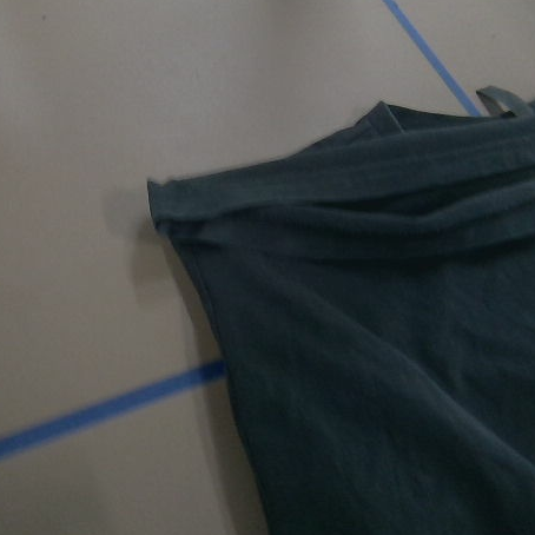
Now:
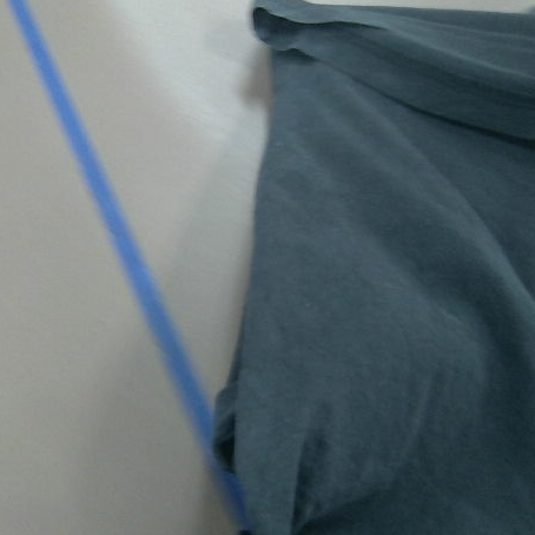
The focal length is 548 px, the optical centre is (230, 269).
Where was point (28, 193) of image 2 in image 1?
out of view
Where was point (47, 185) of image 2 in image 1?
out of view
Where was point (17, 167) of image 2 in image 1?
out of view
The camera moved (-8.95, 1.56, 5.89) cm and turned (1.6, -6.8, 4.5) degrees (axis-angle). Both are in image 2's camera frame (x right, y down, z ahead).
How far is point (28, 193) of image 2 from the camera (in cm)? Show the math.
Match in image 1: out of view, so can't triangulate
Depth by eye ≈ 26.8 cm
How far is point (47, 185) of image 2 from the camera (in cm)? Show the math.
Match in image 1: out of view, so can't triangulate
Depth by eye ≈ 27.1 cm
